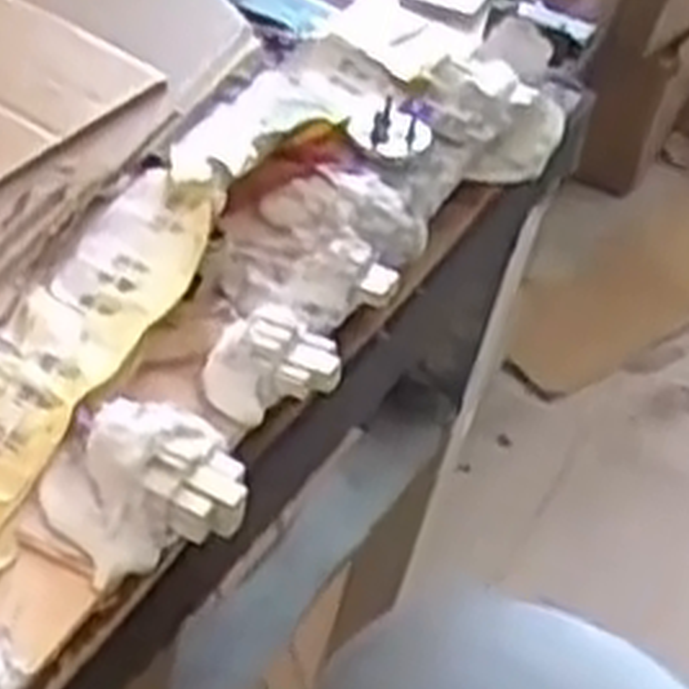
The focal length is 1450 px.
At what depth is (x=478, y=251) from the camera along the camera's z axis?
60.8 cm

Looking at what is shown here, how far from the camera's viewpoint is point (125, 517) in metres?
0.346

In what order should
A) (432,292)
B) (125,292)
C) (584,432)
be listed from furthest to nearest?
(584,432) > (432,292) > (125,292)

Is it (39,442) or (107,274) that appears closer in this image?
(39,442)

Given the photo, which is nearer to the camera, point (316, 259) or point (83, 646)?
point (83, 646)

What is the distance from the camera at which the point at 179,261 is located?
1.341 feet

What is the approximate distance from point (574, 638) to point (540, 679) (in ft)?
0.074

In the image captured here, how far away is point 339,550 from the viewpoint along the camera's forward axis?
61.6 centimetres

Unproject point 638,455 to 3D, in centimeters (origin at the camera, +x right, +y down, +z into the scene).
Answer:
(31.3, 11.9, 158.9)

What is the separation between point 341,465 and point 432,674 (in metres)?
0.202

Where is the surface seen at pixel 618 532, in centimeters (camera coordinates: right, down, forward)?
(27.2, 18.9, 148.3)

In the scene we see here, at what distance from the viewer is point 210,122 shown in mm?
468

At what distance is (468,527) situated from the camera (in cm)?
149.5

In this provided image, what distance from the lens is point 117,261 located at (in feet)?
1.354

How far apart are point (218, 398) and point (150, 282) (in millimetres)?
43

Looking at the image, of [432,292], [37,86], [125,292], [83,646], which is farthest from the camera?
[432,292]

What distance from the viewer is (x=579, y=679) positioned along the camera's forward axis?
0.437 meters

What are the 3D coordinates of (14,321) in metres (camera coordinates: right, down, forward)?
(-0.090, -0.006, 0.391)

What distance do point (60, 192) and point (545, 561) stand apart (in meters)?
1.122

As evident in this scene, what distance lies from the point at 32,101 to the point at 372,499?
25.1 centimetres

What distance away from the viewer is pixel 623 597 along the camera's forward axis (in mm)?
1444

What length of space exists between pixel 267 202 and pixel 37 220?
0.074 m
